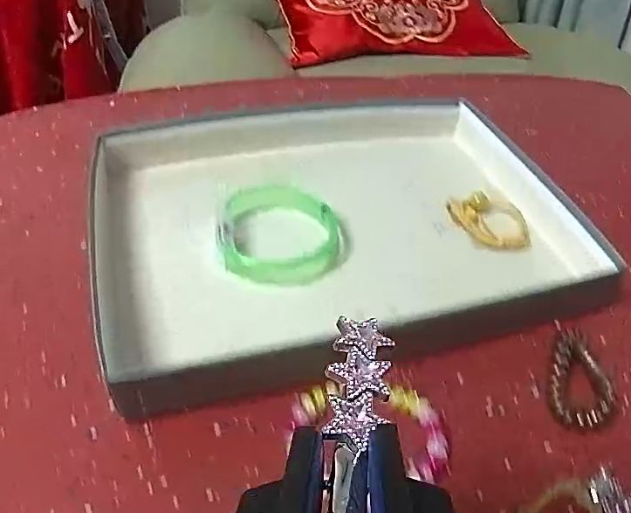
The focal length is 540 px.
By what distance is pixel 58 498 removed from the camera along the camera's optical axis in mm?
199

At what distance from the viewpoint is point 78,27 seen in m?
0.67

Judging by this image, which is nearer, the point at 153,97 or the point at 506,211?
the point at 506,211

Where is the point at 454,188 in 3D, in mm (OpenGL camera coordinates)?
(100, 50, -382)

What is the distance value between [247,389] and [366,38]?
2.278ft

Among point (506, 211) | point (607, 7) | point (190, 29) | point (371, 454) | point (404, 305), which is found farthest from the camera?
point (607, 7)

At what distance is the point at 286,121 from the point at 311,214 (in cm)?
9.1

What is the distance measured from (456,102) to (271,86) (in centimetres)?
17.5

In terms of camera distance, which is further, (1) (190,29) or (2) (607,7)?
(2) (607,7)

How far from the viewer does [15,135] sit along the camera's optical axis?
41.6 centimetres

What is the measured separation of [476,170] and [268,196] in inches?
6.72

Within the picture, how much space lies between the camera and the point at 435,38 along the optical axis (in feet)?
2.70

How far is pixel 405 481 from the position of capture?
0.09m

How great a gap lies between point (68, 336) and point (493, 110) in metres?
0.43

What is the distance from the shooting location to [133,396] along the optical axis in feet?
0.71

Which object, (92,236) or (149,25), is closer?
(92,236)

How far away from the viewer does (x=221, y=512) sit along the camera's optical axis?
20.2 centimetres

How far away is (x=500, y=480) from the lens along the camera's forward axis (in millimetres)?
219

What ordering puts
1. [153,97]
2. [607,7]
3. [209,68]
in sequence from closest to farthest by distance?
1. [153,97]
2. [209,68]
3. [607,7]

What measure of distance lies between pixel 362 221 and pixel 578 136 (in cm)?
28.7

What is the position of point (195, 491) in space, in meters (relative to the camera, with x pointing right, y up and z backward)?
(-0.052, -0.098, -0.209)

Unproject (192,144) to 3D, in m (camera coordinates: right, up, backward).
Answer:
(-0.089, 0.081, -0.376)

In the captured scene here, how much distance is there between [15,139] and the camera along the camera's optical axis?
1.346 feet
